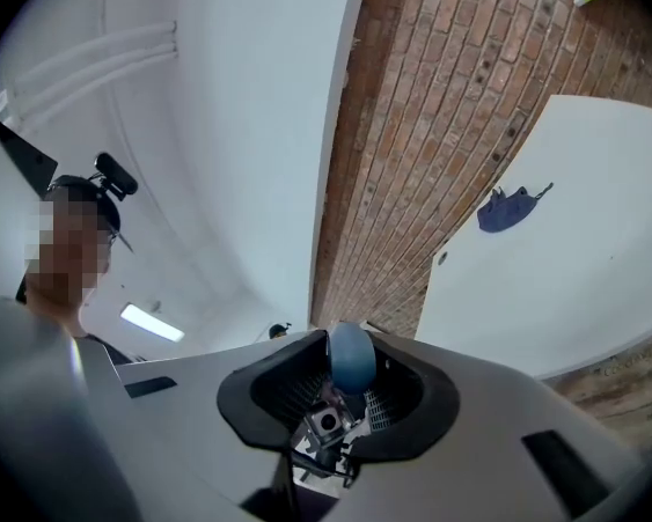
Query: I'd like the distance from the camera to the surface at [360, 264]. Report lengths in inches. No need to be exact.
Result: 49
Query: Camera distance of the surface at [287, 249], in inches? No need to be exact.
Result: 54
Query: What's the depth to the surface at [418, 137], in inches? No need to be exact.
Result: 20
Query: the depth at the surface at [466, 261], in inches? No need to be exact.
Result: 18
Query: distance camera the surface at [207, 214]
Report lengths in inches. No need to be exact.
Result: 76
